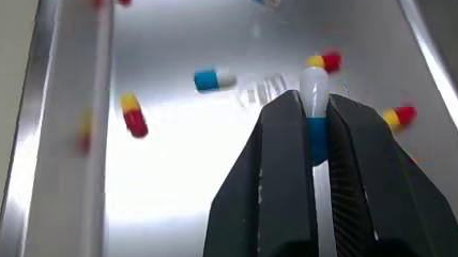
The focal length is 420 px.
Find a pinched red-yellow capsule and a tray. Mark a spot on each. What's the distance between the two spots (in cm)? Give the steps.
Pinched red-yellow capsule: at (134, 118), depth ~ 18.6 cm
Tray: at (98, 250), depth ~ 16.0 cm
Offset across the image ~ 4.9 cm
Depth offset = 18.6 - 16.0 = 2.6 cm
Total distance = sqrt(offset across the image**2 + depth offset**2) = sqrt(4.9**2 + 2.6**2) = 5.5 cm
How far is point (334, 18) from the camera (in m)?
0.227
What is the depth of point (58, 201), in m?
0.156
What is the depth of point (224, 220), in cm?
6.4
